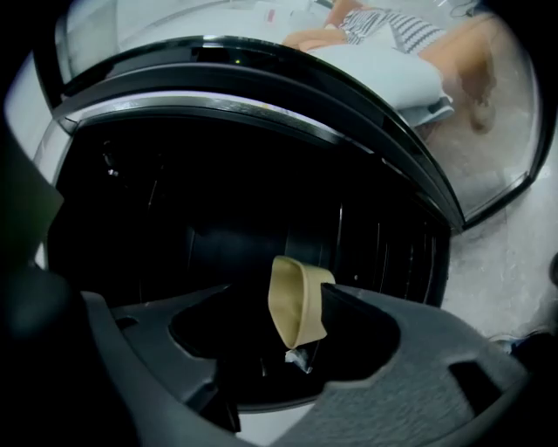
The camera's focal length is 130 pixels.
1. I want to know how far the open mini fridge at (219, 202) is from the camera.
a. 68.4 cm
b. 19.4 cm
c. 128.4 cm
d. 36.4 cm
d.
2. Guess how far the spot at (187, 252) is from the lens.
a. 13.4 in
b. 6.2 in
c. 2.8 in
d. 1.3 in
a.
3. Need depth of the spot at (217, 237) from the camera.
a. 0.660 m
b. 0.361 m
b.
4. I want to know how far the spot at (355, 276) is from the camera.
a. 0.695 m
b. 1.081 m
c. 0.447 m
c.
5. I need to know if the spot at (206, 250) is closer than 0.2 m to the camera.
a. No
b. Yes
a.
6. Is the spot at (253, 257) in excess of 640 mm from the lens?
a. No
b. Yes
a.
